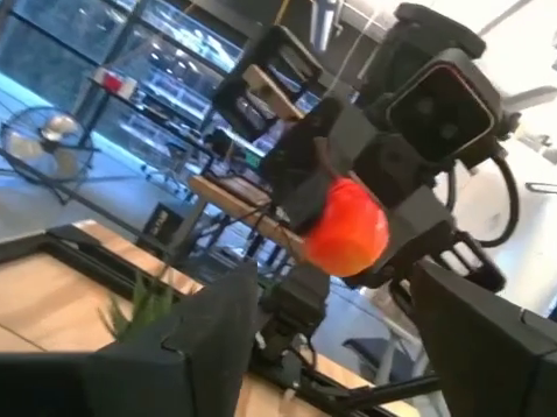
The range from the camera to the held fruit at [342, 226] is 12.0 cm.
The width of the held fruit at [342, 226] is 2.4 cm.
